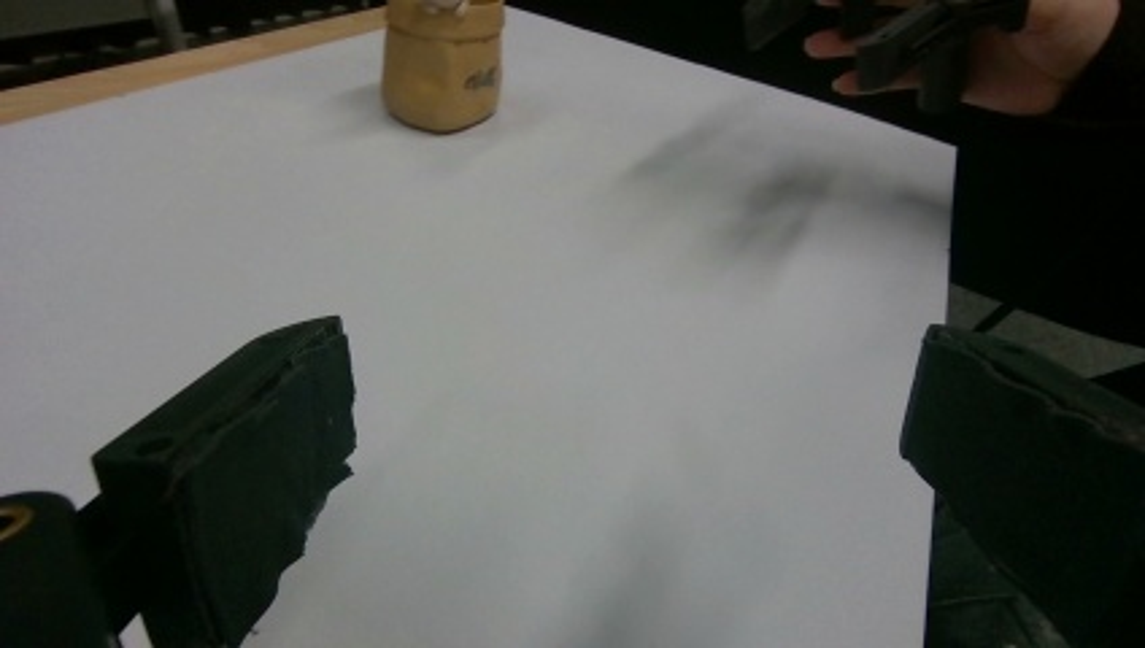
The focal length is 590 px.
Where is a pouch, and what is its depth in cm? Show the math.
Position in the image: (441, 74)
Endpoints: (384, 67), (500, 67)
Span in the image = 500 - 384 = 116 px
Real span ≈ 7.6 cm
Depth = focal length * real span / span in the image = 590 * 7.6 / 116 = 38.7 cm
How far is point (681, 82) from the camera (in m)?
0.543
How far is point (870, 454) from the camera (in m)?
0.237
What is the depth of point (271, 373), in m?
0.072
